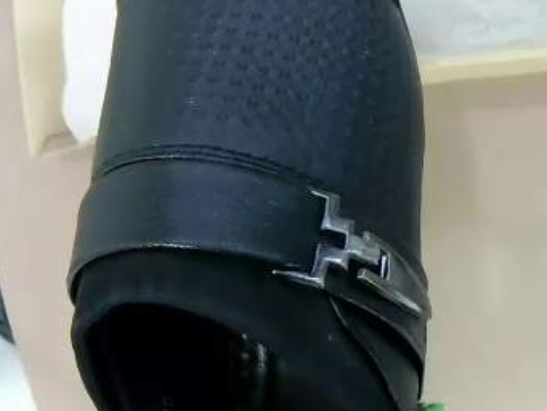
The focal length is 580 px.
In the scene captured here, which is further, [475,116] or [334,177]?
[475,116]

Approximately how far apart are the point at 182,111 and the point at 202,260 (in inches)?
1.34

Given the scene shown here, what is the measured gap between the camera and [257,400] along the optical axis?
6.16 inches

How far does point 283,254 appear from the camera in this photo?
0.356 ft

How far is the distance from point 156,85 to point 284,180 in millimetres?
37

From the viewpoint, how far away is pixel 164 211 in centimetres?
11.0

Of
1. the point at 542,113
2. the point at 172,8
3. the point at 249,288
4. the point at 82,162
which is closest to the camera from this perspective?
the point at 249,288

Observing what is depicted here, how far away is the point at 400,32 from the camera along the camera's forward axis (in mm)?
144

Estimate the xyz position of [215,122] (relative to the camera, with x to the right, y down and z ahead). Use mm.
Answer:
(-12, -17, 120)

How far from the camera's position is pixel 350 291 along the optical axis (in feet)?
0.37

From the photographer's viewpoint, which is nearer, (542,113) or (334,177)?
(334,177)

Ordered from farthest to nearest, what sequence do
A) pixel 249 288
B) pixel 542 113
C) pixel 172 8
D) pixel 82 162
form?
pixel 82 162 → pixel 542 113 → pixel 172 8 → pixel 249 288

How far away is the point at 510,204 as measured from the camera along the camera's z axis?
0.35m

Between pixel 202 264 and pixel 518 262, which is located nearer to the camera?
pixel 202 264

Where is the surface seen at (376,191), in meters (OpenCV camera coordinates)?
(0.022, -0.003, 0.125)

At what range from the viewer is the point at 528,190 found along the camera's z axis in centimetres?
34.9

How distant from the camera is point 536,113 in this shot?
1.114 ft

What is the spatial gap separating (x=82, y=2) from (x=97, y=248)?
34.3cm

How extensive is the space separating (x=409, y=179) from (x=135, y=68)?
70mm

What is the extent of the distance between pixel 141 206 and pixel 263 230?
0.080ft

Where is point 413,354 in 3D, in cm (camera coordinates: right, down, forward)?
(3.0, 3.2, 12.0)

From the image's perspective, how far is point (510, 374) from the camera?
1.216 feet

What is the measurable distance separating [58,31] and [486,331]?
0.38m
